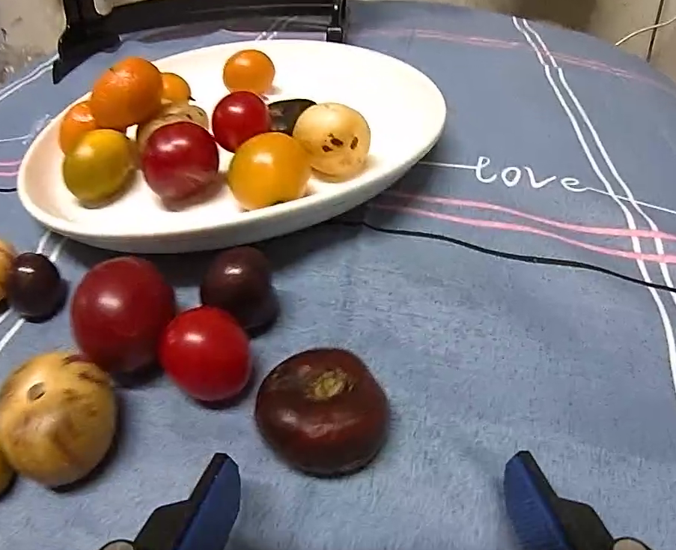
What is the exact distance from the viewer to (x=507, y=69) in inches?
14.90

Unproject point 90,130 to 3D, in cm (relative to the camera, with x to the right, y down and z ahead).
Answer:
(-14.8, -9.1, 23.9)

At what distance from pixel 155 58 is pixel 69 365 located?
0.41 m

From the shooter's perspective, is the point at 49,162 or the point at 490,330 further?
the point at 49,162

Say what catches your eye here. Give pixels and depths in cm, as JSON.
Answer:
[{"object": "dark wrinkled fruit", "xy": [322, 411], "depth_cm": 12.5}, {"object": "counter", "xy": [531, 378], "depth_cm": 15.2}]

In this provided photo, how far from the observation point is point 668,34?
82.3 cm

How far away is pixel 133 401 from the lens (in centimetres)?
15.0

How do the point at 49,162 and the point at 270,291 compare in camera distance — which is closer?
the point at 270,291

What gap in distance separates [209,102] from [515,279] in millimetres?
250

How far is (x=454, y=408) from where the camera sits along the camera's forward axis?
14.5cm

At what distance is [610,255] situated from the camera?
0.650 ft

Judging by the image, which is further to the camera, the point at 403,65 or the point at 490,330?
the point at 403,65

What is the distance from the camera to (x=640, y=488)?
118mm

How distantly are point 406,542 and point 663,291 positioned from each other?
16.9 centimetres

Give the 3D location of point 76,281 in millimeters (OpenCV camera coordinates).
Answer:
(-124, -1, 193)

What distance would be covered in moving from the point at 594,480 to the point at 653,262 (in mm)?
128

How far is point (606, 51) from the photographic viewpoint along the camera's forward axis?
478mm

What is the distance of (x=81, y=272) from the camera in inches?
7.75
